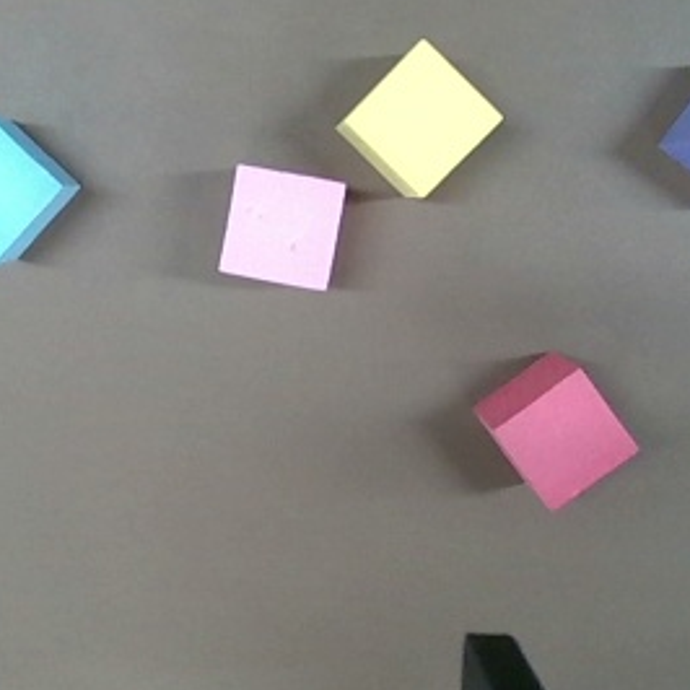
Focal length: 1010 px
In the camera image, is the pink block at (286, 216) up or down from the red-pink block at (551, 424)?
up
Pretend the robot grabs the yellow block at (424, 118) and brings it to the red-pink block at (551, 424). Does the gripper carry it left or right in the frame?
right
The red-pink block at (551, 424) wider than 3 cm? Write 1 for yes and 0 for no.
1
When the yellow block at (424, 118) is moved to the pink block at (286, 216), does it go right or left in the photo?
left
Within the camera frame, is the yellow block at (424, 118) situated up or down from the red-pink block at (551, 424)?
up
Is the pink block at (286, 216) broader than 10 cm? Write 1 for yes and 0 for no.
0
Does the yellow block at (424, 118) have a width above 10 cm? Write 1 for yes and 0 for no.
0
